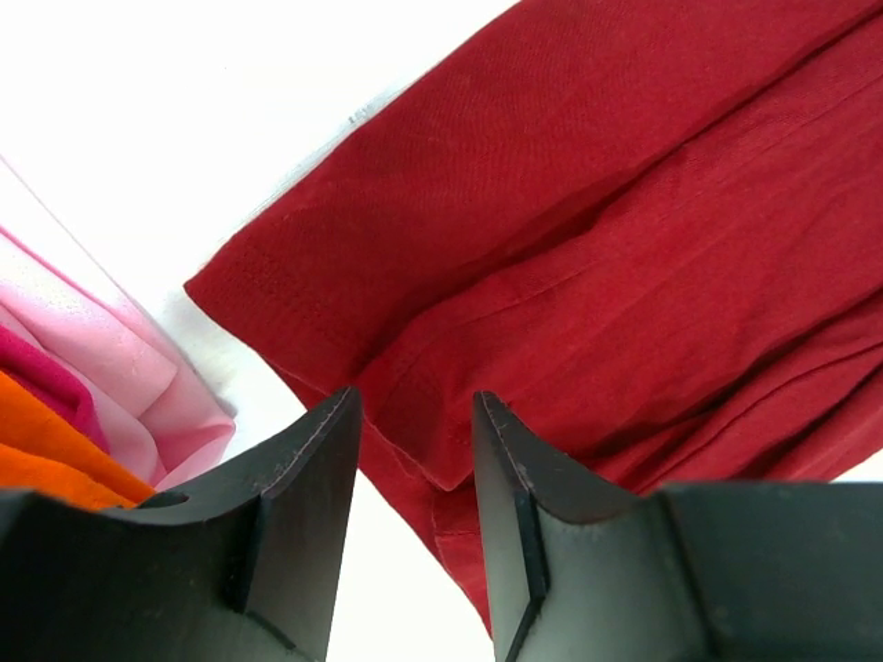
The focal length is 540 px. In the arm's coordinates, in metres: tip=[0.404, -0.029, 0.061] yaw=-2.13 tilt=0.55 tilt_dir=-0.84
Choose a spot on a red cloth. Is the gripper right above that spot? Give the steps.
Red cloth: pixel (611, 224)
Going straight down, the gripper lands at: (410, 382)
Gap right in the image ≈ 0.057 m
Gap up in the image ≈ 0.046 m
Image right, in the arm's axes = (cos(yaw), sin(yaw)) = (cos(-2.13), sin(-2.13)) = (-0.531, -0.848)
Image up, in the arm's axes = (-sin(yaw), cos(yaw)) = (0.848, -0.531)
Move = gap right * image right + gap up * image up = 0.057 * (-0.531, -0.848) + 0.046 * (0.848, -0.531) = (0.009, -0.073) m
Target = tip + move = (0.404, -0.029) + (0.009, -0.073) = (0.413, -0.102) m
Length of the move = sqrt(0.009^2 + (-0.073)^2) = 0.074 m
Lined up (within 0.02 m)? 0.074 >= 0.02, so no
